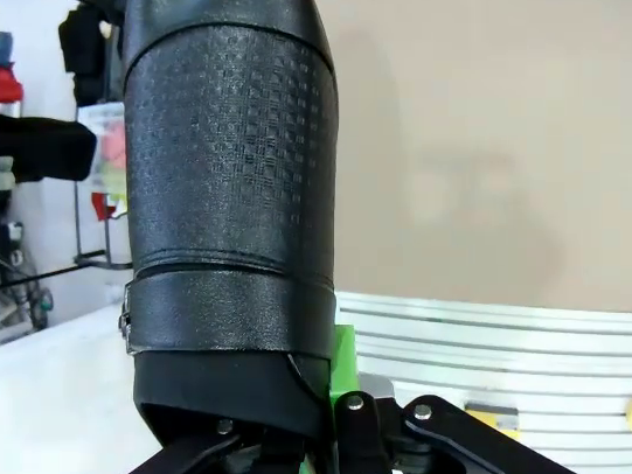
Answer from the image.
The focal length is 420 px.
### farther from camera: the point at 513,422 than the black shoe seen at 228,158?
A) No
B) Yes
B) Yes

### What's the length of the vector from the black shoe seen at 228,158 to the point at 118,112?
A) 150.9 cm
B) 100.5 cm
A) 150.9 cm

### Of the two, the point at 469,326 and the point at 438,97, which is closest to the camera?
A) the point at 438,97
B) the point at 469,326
A) the point at 438,97

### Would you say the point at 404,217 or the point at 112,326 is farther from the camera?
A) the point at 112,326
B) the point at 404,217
A) the point at 112,326

